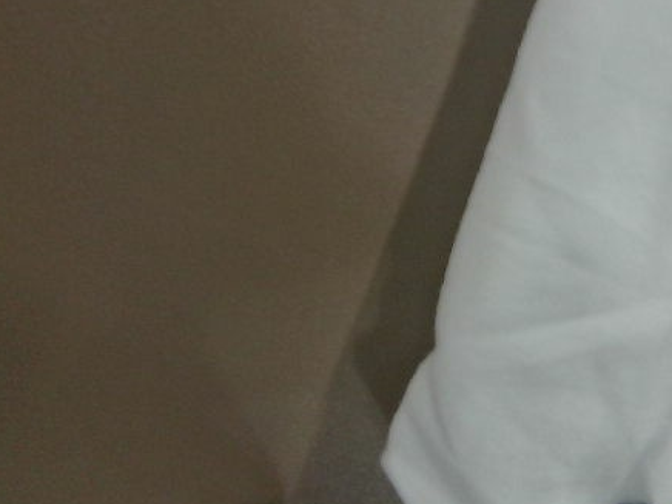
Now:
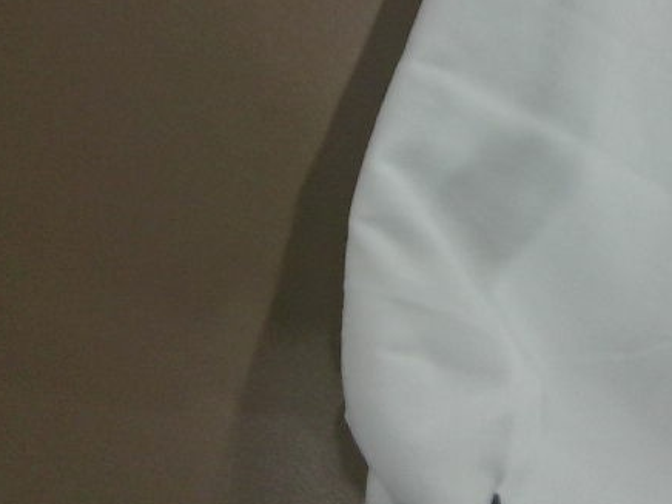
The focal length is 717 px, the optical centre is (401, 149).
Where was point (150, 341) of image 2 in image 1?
[272, 236]
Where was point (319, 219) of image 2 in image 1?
[464, 100]
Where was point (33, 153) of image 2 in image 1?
[142, 13]
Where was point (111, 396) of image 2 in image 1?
[229, 299]
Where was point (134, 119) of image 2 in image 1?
out of view
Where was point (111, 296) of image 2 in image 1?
[229, 183]
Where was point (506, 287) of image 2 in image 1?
out of view
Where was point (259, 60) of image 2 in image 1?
out of view
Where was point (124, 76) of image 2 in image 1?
out of view
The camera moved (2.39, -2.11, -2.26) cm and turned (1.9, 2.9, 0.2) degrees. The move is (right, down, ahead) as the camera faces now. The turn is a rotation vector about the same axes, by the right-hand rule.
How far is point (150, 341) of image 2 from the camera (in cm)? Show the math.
Match in image 1: (272, 236)
Lens distortion: small
Without the rotation = (272, 236) rotated by (-1.9, -2.9, -0.2) degrees = (234, 262)
Disparity in x = 234 - 150 = 84 px
Pixels from centre = 234 - 401 = -167 px
Depth = (focal length × move right - pixels from centre × move ahead) / disparity = (717 × 2.39 - (-167) × (-2.26)) / 84 = (1713.63 - 377.42) / 84 = 1336.21 / 84 = 15.9 cm
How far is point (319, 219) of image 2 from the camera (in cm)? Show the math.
Match in image 1: (464, 100)
Lens distortion: small
Without the rotation = (464, 100) rotated by (-1.9, -2.9, -0.2) degrees = (427, 124)
Disparity in x = 427 - 319 = 108 px
Pixels from centre = 427 - 401 = 26 px
Depth = (focal length × move right - pixels from centre × move ahead) / disparity = (717 × 2.39 - 26 × (-2.26)) / 108 = (1713.63 - (-58.76)) / 108 = 1772.39 / 108 = 16.4 cm
